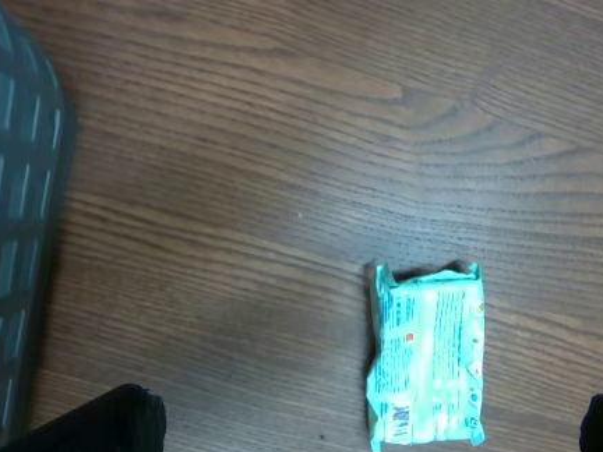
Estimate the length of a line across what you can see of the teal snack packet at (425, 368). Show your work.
True size ~ 11.0 cm
Opposite edges: (425, 276), (425, 442)
Size in the image = 442 - 276 = 166 px
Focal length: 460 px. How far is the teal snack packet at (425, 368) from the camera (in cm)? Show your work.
Depth = focal length * true size / size in the image = 460 * 11.0 / 166 = 30.5 cm
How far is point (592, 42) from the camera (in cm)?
32.0
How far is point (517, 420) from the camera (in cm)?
32.0
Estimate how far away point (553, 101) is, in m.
0.317
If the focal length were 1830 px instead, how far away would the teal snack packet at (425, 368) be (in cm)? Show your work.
Depth = focal length * true size / size in the image = 1830 * 11.0 / 166 = 121.3 cm
